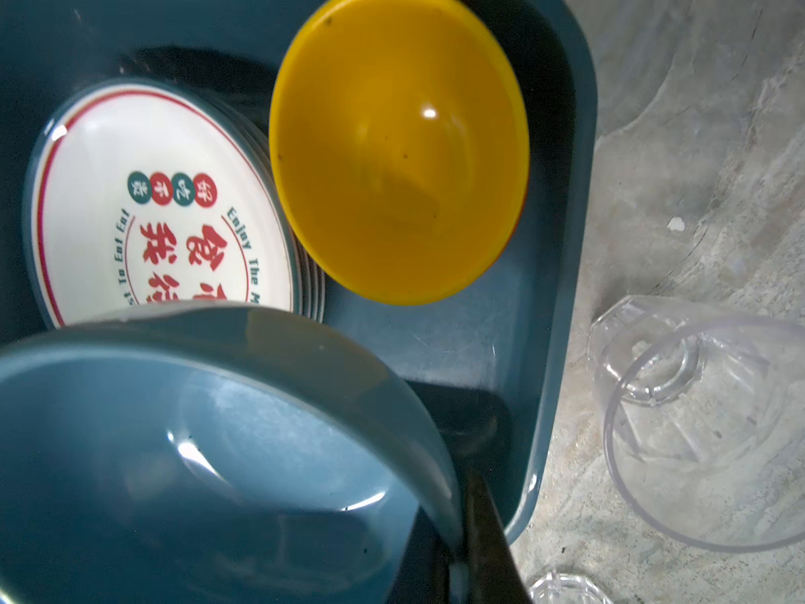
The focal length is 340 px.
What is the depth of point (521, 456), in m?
0.17
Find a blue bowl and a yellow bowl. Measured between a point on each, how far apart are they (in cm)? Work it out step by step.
Blue bowl: at (193, 456), depth ≈ 11.2 cm
Yellow bowl: at (401, 147), depth ≈ 17.1 cm
Offset across the image ≈ 13.4 cm
Depth offset = 17.1 − 11.2 = 5.9 cm
Distance = √(offset across the image² + depth offset²) = √(13.4² + 5.9²) = 14.6 cm
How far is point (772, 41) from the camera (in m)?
0.17
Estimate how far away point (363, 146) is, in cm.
16.8
